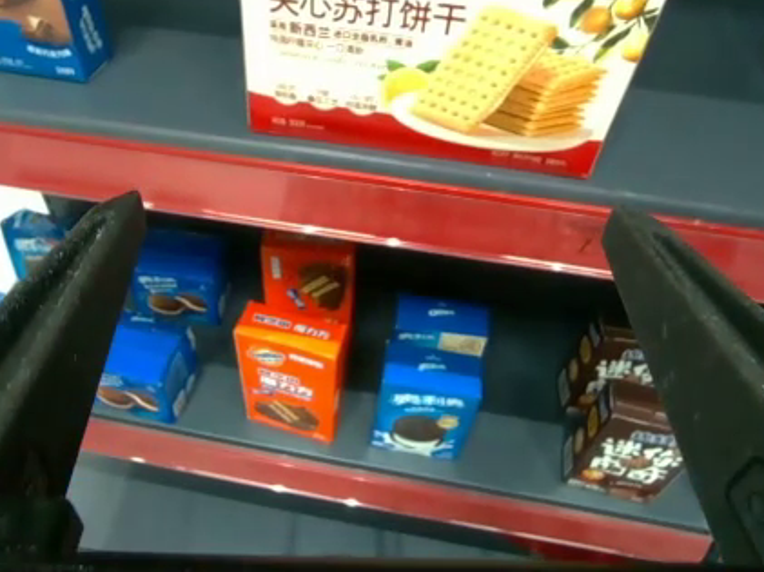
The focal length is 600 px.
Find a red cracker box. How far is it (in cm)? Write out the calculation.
Location: (445, 33)
Edge pixels: (245, 48), (645, 48)
Apparent span = 645 - 245 = 400 px
True span: about 19.7 cm
Distance = focal length * true span / apparent span = 600 * 19.7 / 400 = 29.6 cm
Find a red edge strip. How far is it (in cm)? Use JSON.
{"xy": [550, 527], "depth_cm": 61.7}
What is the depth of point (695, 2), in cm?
49.9
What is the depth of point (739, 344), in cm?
8.7
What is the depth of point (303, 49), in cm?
31.0
